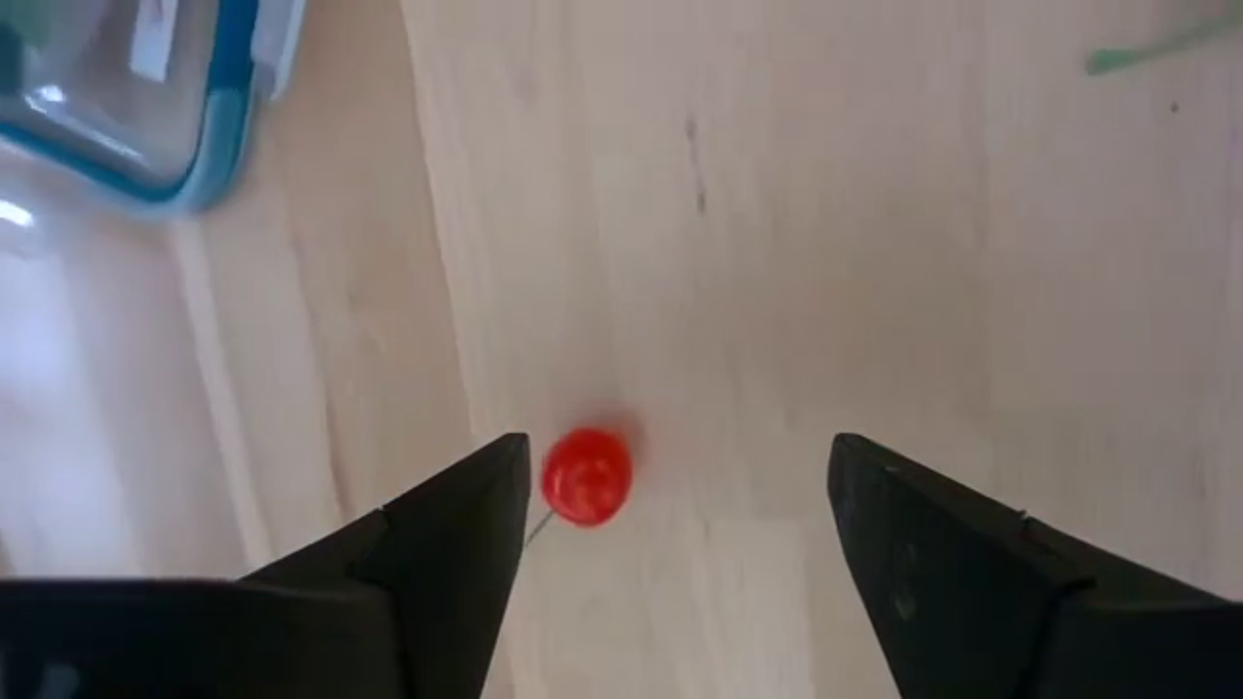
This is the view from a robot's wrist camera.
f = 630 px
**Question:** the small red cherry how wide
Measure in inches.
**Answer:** About 0.9 inches, judging by the image.

